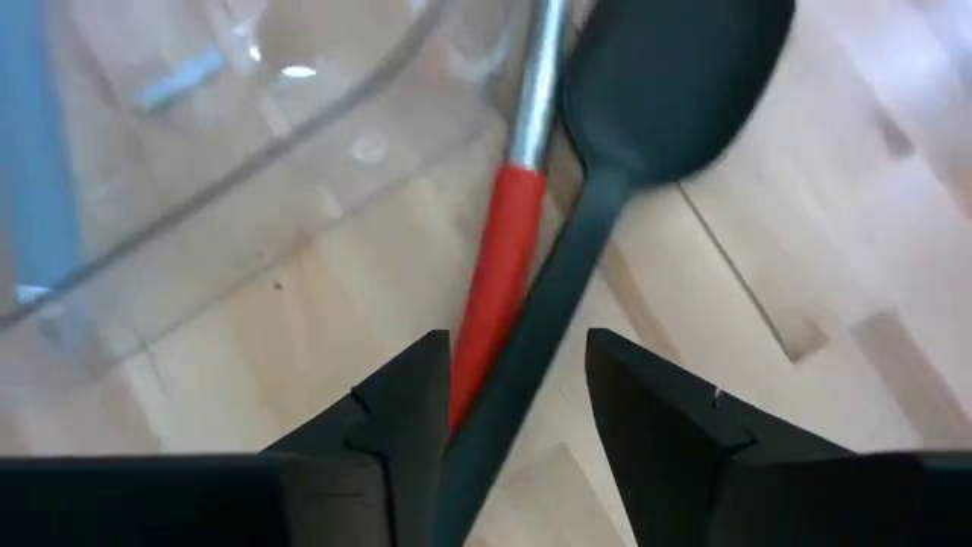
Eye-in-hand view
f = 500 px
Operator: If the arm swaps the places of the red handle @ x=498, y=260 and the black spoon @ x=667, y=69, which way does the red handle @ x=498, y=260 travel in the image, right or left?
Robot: Right
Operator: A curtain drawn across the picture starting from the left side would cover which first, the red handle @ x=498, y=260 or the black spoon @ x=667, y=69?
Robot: The red handle
